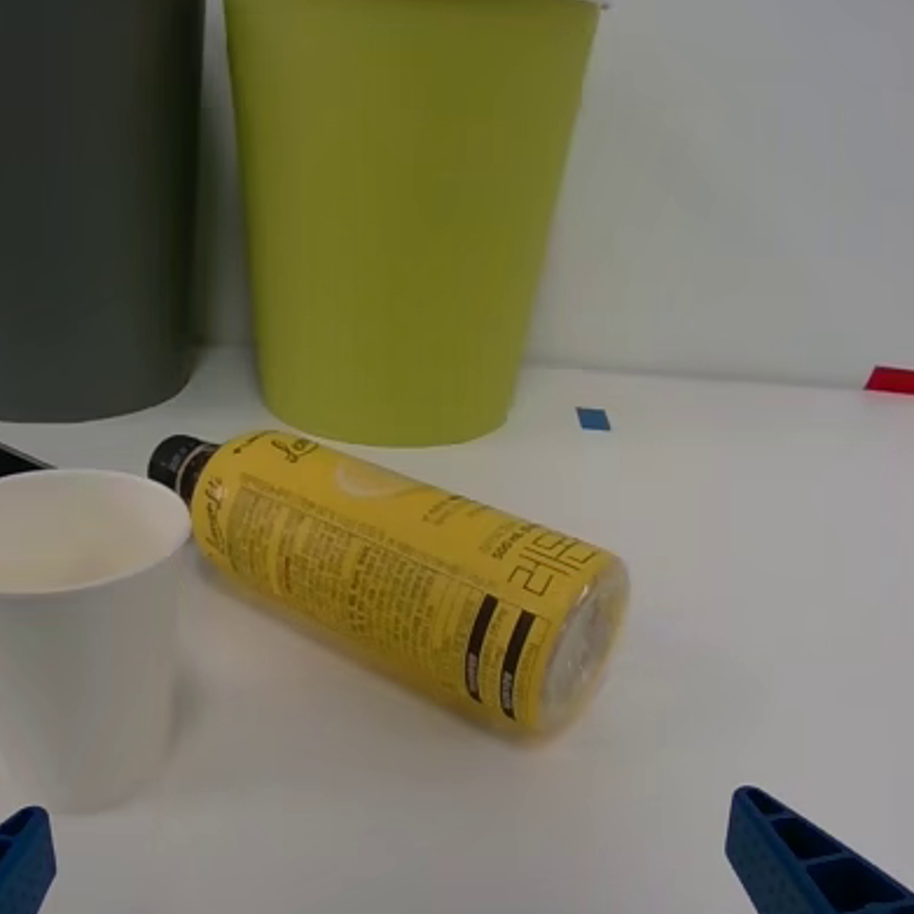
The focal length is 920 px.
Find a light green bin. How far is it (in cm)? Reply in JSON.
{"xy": [400, 190], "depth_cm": 44.5}
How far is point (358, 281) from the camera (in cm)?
47.5
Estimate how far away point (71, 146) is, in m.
0.45
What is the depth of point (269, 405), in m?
0.56
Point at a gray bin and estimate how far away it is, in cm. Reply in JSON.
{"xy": [33, 174], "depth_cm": 45.0}
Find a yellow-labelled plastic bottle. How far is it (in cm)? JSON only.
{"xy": [478, 611], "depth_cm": 28.9}
